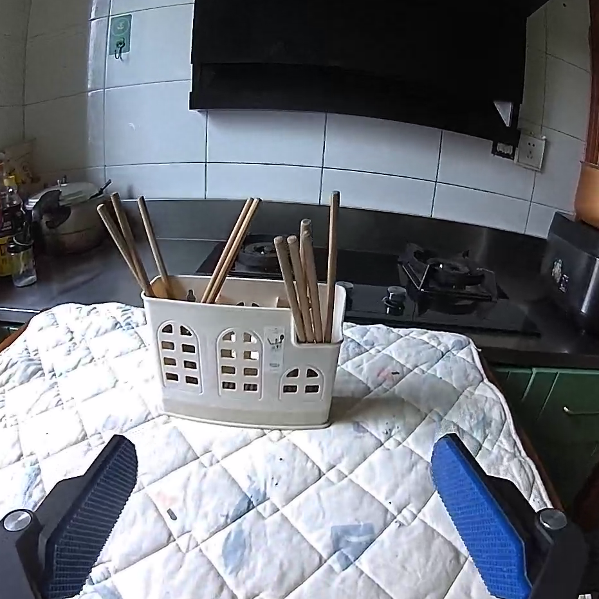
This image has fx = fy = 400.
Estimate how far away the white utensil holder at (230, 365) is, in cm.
39.8
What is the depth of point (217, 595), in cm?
24.5
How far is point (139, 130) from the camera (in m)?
1.007
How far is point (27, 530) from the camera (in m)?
0.062
